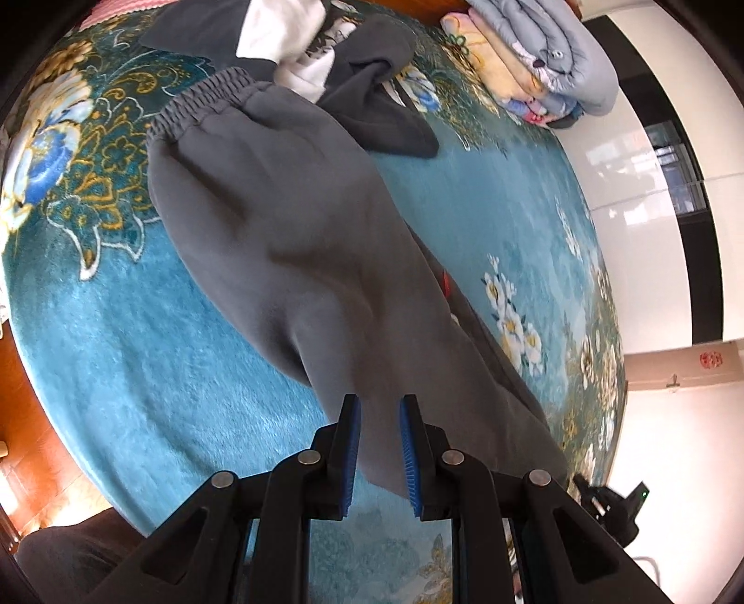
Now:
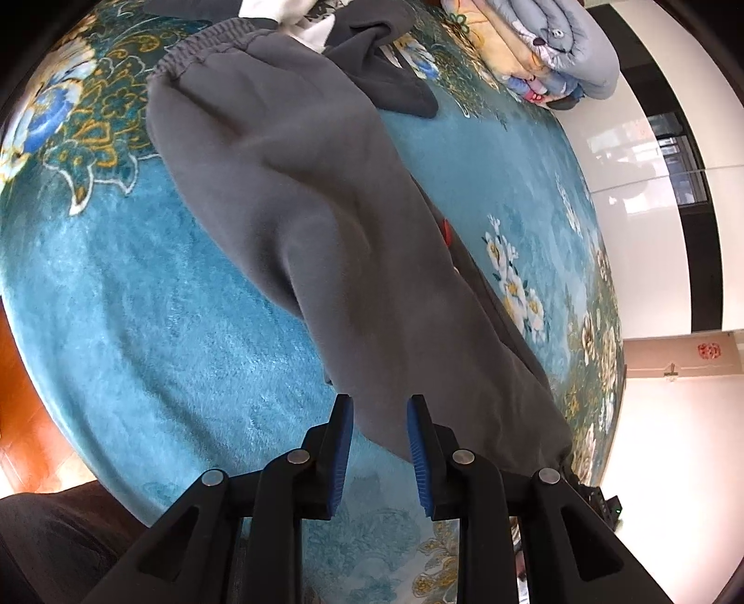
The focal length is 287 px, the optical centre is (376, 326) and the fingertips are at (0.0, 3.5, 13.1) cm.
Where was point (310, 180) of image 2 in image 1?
[315, 258]
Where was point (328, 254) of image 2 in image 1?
[334, 335]
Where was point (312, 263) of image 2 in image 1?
[320, 344]
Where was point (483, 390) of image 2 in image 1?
[478, 432]
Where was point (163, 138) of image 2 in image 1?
[166, 213]
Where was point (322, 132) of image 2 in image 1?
[325, 205]
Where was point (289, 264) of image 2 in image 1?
[299, 343]
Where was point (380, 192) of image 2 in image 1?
[382, 256]
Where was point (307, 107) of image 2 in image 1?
[309, 176]
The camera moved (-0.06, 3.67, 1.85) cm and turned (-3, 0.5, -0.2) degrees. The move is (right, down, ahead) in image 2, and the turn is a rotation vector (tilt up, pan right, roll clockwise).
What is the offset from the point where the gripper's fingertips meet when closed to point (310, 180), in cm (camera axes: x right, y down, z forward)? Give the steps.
Same point in image 1: (315, 258)
Lens distortion: too large to triangulate
Estimated depth ≈ 17.6 cm
Right of the camera ≈ -4.5 cm
Down from the camera ≈ -10.1 cm
From the fingertips = (right, down, depth) - fingertips = (-4.5, -10.1, 17.6) - (0.0, 3.5, 13.1) = (-4.5, -13.6, 4.5) cm
If I closed now, would that point be between the fingertips? no
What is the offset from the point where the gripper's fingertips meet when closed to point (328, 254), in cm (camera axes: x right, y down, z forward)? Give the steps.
Same point in image 1: (334, 335)
Lens distortion: small
Without the rotation = (334, 335) rotated by (3, -0.5, 0.2) degrees = (331, 320)
Parallax in y = 320 - 254 = 66 px
Pixels from centre = 320 - 326 = -6 px
Depth = (focal length · move down - pixels from centre · move ahead) / parallax = (287 · 3.67 - (-6) · 1.85) / 66 = (1053.29 - (-11.1)) / 66 = 1064.39 / 66 = 16.1 cm
Right of the camera ≈ -2.8 cm
Down from the camera ≈ -4.2 cm
From the fingertips = (right, down, depth) - fingertips = (-2.8, -4.2, 16.1) - (0.0, 3.5, 13.1) = (-2.8, -7.7, 3.0) cm
If I closed now, would that point be between the fingertips? no
